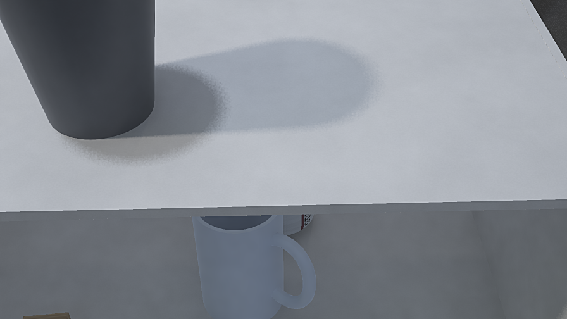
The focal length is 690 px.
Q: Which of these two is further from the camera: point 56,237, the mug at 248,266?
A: point 56,237
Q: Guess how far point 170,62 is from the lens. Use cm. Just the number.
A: 45.7
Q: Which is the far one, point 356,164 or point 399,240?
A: point 399,240
